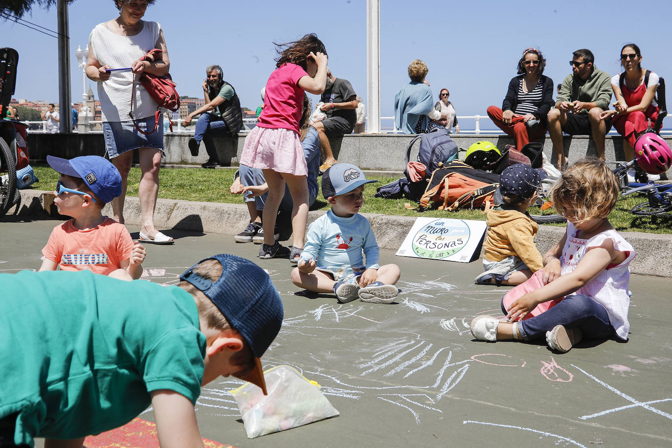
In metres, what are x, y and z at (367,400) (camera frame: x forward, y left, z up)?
(2.50, -0.12, -0.68)

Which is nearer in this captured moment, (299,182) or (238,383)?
(238,383)

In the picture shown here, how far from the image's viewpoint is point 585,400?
2492mm

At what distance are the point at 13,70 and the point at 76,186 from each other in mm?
6179

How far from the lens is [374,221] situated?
19.6 feet

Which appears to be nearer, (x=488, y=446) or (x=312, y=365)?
(x=488, y=446)

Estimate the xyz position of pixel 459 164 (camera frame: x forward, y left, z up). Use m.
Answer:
(6.79, -1.29, 0.62)

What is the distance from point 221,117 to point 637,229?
6.77 m

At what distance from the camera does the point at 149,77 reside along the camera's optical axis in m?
5.78

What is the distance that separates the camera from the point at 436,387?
2.64m

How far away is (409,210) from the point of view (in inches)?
255

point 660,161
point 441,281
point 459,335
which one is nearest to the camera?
point 459,335

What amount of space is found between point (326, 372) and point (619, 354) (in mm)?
1394

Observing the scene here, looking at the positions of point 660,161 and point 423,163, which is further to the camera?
point 423,163

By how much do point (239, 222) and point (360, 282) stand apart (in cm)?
278

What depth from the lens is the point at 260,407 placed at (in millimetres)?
2271

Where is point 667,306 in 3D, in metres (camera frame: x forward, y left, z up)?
(3.89, -1.98, -0.49)

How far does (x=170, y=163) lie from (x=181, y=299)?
1028 cm

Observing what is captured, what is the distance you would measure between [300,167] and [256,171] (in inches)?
43.8

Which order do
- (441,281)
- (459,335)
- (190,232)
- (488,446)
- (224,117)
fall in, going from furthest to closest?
(224,117) → (190,232) → (441,281) → (459,335) → (488,446)

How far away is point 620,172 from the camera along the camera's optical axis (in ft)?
20.1

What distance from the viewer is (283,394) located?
2.31m

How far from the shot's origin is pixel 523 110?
7766 millimetres
